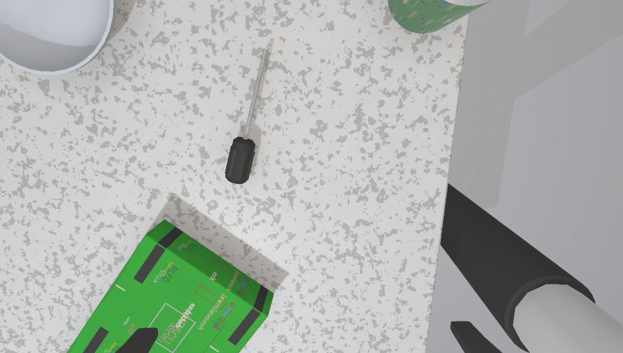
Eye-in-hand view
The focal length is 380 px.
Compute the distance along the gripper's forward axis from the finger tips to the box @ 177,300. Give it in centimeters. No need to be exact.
It's 22 cm.
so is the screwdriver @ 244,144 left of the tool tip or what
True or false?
true
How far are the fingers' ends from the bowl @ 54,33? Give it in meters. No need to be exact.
Looks like 0.38 m.
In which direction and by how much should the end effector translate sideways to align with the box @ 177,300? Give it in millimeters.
Approximately 122 mm left.
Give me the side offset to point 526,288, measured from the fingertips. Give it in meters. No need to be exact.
Approximately 0.22 m right.
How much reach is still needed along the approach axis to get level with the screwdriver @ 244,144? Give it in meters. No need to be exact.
Around 0.24 m forward.
